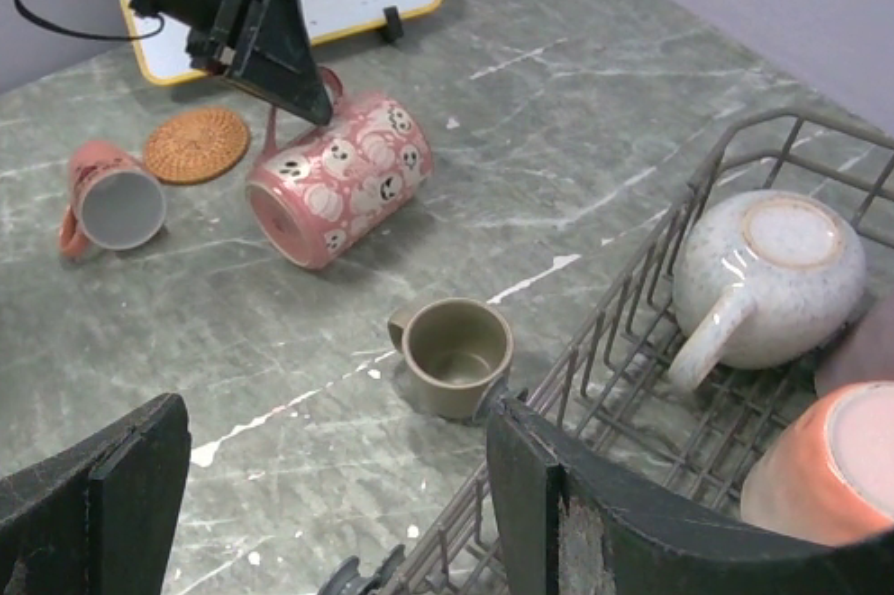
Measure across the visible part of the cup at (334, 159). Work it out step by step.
Physical span ≈ 13.3 cm
Edge pixels: (259, 221), (401, 105)
Apparent span = √((401 − 259)² + (221 − 105)²) = 183 px
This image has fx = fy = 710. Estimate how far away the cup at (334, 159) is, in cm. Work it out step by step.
Depth = focal length × physical span / apparent span = 710 × 13.3 / 183 = 51.6 cm
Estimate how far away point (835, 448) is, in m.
0.311
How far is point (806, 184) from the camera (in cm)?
53.1
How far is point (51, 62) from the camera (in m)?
0.773
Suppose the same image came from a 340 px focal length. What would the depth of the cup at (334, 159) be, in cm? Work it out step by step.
Depth = focal length × physical span / apparent span = 340 × 13.3 / 183 = 24.7 cm
